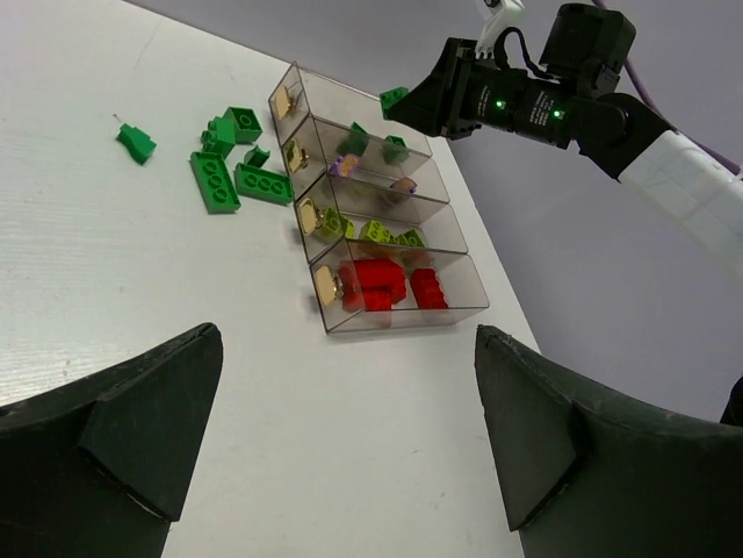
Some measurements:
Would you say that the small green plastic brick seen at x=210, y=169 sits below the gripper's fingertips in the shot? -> No.
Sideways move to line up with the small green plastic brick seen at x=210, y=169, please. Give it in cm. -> Close to 15.0 cm left.
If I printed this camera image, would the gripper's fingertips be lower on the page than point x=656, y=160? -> Yes.
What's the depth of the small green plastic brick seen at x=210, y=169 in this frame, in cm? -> The depth is 45.6 cm.
